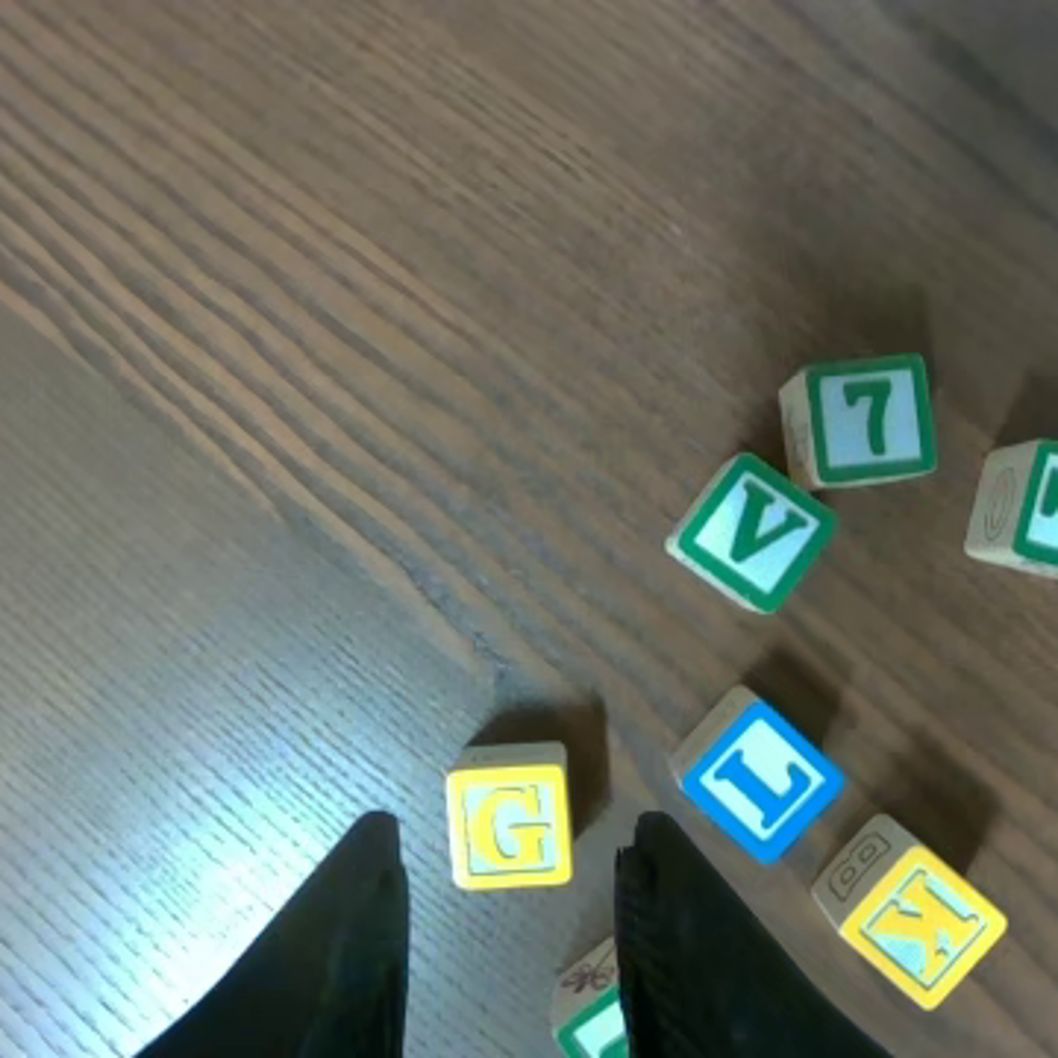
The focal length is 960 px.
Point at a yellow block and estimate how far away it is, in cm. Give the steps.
Location: (924, 927)
Edge pixels: (874, 884), (972, 969)
Span in pixels = sqrt((972 - 874)**2 + (969 - 884)**2) = 130 px
Real span ~ 3.1 cm
Depth = focal length * real span / span in pixels = 960 * 3.1 / 130 = 22.9 cm
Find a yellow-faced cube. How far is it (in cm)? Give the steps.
Location: (506, 783)
Edge pixels: (505, 748), (513, 886)
Span in pixels = sqrt((513 - 505)**2 + (886 - 748)**2) = 138 px
Real span ~ 3.4 cm
Depth = focal length * real span / span in pixels = 960 * 3.4 / 138 = 23.7 cm
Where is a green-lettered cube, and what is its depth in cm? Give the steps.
Location: (747, 542)
Edge pixels: (714, 586), (791, 483)
Span in pixels = sqrt((791 - 714)**2 + (586 - 483)**2) = 129 px
Real span ~ 3.2 cm
Depth = focal length * real span / span in pixels = 960 * 3.2 / 129 = 23.8 cm
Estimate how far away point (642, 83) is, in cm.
27.4
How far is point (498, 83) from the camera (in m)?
0.28
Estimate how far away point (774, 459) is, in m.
0.27
